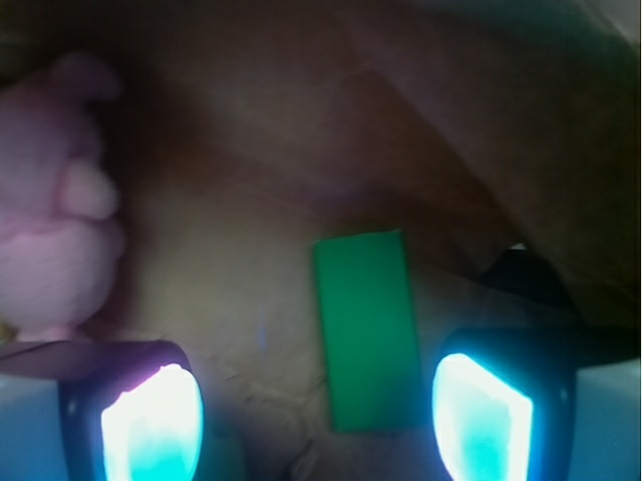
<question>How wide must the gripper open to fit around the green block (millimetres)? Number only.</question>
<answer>28</answer>
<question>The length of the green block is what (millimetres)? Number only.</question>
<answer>60</answer>
